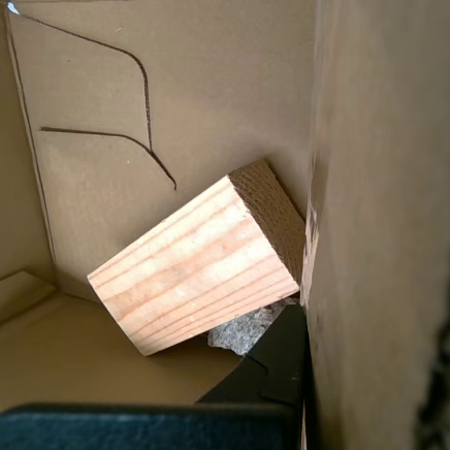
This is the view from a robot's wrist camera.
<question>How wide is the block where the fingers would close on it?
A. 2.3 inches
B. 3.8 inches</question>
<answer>A</answer>
